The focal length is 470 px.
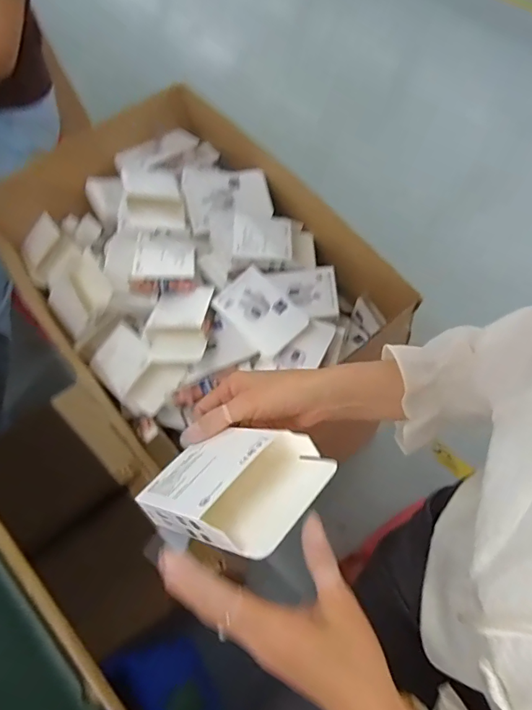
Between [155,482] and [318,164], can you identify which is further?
[318,164]

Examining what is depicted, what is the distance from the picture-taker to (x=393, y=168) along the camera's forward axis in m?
1.92

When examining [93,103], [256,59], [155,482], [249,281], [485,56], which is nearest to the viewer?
[155,482]

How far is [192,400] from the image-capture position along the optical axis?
62.6cm

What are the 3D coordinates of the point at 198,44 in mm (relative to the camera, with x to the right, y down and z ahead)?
(-289, -1362, 2150)

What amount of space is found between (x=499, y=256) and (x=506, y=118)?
49.7 centimetres

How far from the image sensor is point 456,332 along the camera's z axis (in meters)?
0.43

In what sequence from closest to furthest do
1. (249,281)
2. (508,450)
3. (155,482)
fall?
(508,450) < (155,482) < (249,281)

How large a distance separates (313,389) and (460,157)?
177.4 cm

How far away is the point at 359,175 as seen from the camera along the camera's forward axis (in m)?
2.02

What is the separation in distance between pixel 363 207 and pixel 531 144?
0.68 metres

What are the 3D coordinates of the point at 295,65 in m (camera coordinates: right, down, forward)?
(0.131, -1.196, 1.986)

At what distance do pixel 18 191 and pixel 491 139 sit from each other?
161.2cm

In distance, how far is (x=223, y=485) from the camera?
12.16 inches

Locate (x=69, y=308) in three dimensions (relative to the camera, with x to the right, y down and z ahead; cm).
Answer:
(-31.7, -7.4, 78.7)

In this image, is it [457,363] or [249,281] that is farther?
[249,281]

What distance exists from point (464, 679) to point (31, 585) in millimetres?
378

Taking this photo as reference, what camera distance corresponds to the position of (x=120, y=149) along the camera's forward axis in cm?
86.2

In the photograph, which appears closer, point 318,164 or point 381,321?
point 381,321

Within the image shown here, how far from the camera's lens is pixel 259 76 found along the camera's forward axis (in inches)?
82.70

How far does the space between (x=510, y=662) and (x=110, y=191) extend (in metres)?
0.85

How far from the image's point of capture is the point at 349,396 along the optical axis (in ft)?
1.26

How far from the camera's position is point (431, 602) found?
0.41 meters
